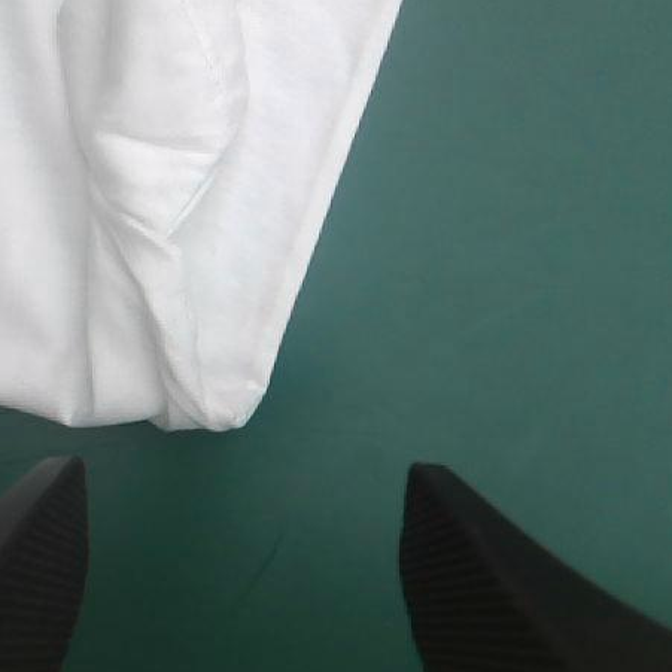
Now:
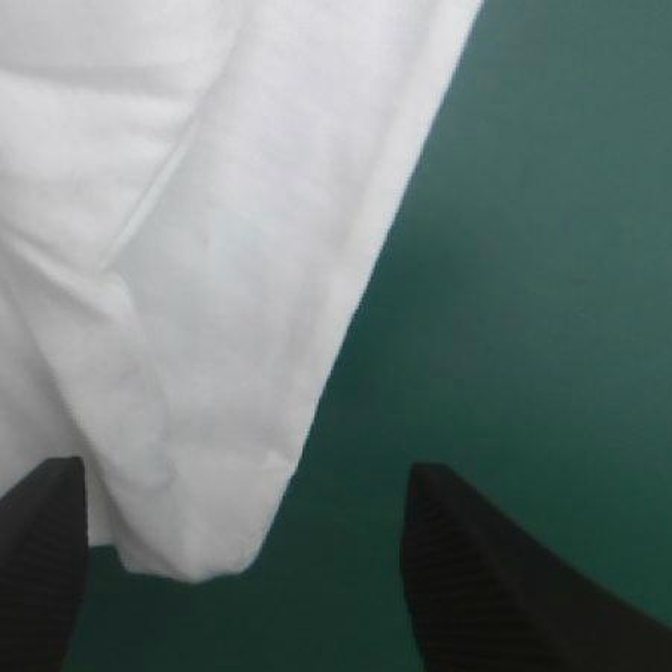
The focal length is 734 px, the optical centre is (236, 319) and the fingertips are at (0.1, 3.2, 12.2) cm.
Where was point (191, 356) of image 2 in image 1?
[205, 322]
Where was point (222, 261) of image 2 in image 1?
[223, 264]
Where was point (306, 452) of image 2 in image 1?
[271, 378]
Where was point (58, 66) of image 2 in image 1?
[155, 136]
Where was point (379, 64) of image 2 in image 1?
[306, 159]
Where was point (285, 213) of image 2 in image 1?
[258, 236]
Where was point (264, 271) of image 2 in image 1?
[246, 270]
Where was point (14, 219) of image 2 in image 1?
[128, 206]
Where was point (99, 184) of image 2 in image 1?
[171, 189]
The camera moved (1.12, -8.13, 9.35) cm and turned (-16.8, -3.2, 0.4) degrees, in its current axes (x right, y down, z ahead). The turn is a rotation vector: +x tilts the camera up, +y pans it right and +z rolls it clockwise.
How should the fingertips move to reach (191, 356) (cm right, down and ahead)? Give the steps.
Match in image 1: (205, 322)
Lens distortion: small
Corrected for the turn = (205, 322) rotated by (16.8, 3.2, -0.4) degrees = (245, 101)
Parallax in y = 101 - 356 = -255 px
Pixels from centre = 101 - 319 = -218 px
Depth = (focal length * move down - pixels from centre * move ahead) / parallax = (734 * (-8.13) - (-218) * 9.35) / (-255) = (-5967.42 - (-2038.3)) / (-255) = -3929.12 / (-255) = 15.4 cm
Right of the camera = (x - centre x) * depth / focal length = (191 - 236) * 15.4 / 734 = -0.9 cm
Down from the camera = (y - centre y) * depth / focal length = (356 - 319) * 15.4 / 734 = 0.8 cm
Offset = (right, down, depth) - fingertips = (-0.9, 0.8, 15.4) - (0.1, 3.2, 12.2) = (-1.0, -2.4, 3.2) cm
Is that point where the fingertips would close? no
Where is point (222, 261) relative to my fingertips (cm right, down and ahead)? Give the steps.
Match in image 1: (223, 264)
Lens distortion: small
Corrected for the turn = (223, 264) rotated by (16.8, 3.2, -0.4) degrees = (264, 36)
Parallax in y = 36 - 261 = -225 px
Pixels from centre = 36 - 319 = -283 px
Depth = (focal length * move down - pixels from centre * move ahead) / parallax = (734 * (-8.13) - (-283) * 9.35) / (-225) = (-5967.42 - (-2646.05)) / (-225) = -3321.37 / (-225) = 14.8 cm
Right of the camera = (x - centre x) * depth / focal length = (222 - 236) * 14.8 / 734 = -0.3 cm
Down from the camera = (y - centre y) * depth / focal length = (261 - 319) * 14.8 / 734 = -1.2 cm
Offset = (right, down, depth) - fingertips = (-0.3, -1.2, 14.8) - (0.1, 3.2, 12.2) = (-0.4, -4.4, 2.6) cm
Is that point where the fingertips would close? no
